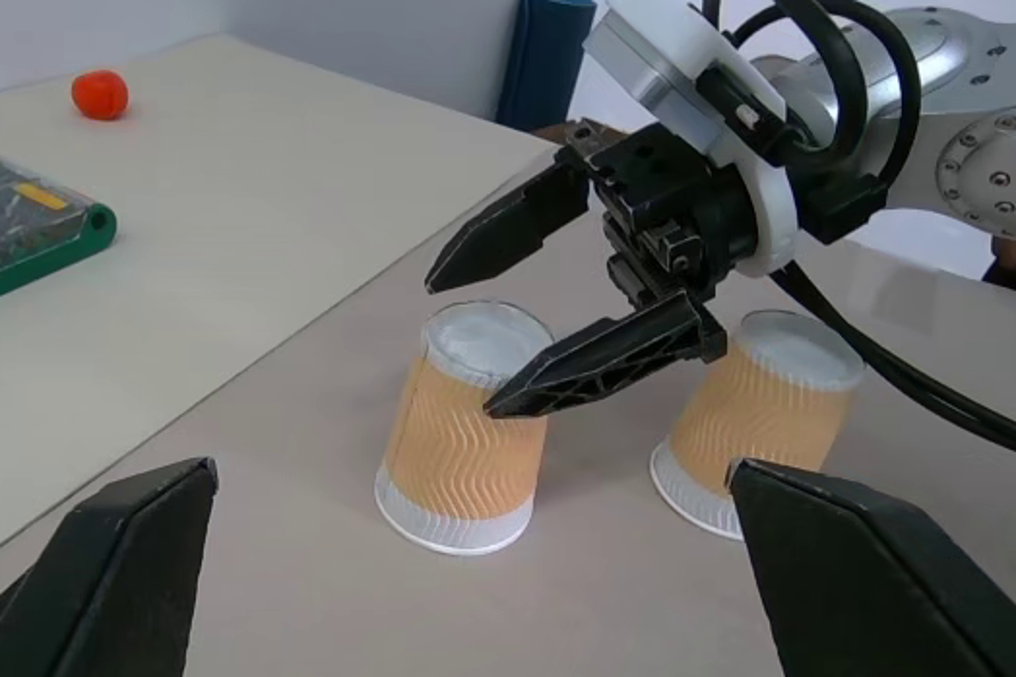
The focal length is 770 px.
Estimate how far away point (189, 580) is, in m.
0.091
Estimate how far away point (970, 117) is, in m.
0.244
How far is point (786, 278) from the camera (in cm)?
32.0
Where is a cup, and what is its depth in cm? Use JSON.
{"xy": [458, 472], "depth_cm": 29.8}
